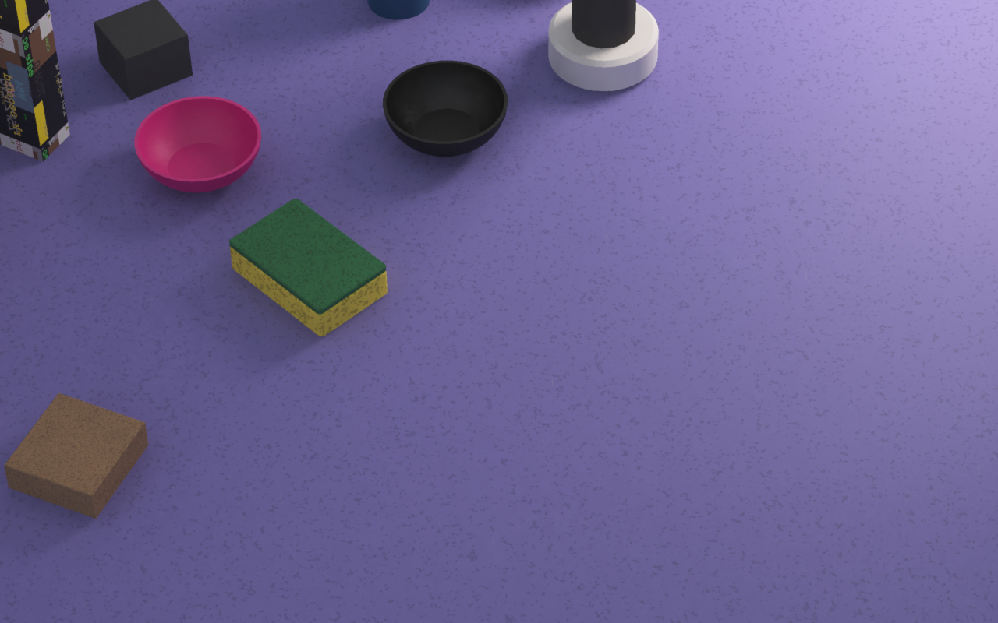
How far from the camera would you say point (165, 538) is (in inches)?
82.49

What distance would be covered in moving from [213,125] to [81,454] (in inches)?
15.17

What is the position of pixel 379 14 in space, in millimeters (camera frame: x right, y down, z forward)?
(-106, -262, 2506)

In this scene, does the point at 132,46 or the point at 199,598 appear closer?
the point at 199,598

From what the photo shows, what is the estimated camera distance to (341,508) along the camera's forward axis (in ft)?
6.932

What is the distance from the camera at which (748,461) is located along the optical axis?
2.141m

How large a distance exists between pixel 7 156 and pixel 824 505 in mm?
762

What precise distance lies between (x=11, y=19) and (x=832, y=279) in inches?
27.14

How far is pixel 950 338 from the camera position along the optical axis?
2.227 m

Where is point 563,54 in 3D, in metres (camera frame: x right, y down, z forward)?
(0.055, -0.219, 2.420)

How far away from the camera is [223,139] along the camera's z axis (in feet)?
7.831

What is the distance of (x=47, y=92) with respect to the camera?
7.699ft

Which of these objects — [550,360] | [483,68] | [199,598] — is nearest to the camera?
[199,598]

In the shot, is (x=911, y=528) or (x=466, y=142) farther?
(x=466, y=142)

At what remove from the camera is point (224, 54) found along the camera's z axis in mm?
2474

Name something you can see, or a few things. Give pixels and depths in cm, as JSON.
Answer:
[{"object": "box", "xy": [76, 455], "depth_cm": 211.7}]

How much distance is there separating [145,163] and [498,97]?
302 millimetres

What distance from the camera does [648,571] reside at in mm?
2068
